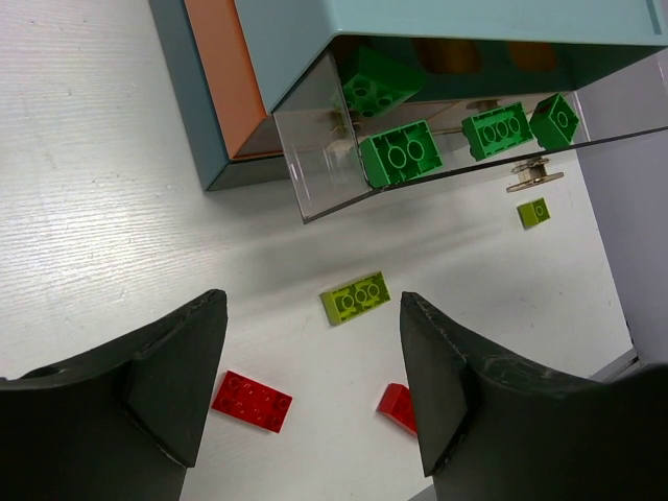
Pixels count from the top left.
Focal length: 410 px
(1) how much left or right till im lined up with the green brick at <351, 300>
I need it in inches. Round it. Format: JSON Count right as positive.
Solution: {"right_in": 1}
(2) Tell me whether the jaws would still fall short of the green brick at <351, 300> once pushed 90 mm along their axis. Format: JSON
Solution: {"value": true}
